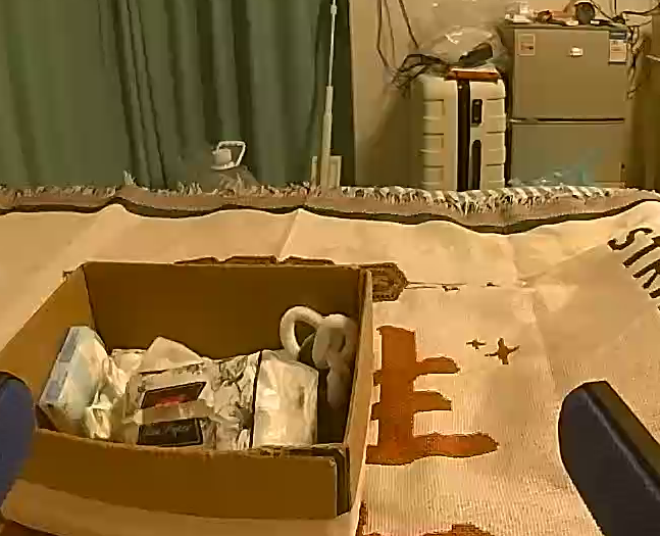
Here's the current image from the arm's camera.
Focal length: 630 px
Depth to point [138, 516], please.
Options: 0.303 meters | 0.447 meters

0.303 meters

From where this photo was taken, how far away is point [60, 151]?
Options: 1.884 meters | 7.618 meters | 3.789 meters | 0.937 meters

1.884 meters

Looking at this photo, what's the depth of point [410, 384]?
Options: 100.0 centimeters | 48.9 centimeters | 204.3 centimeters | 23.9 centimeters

48.9 centimeters

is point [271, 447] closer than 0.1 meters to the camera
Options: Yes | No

No

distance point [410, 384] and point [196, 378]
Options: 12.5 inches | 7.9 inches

7.9 inches

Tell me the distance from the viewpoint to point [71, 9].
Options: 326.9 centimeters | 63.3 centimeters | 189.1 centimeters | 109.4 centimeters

189.1 centimeters

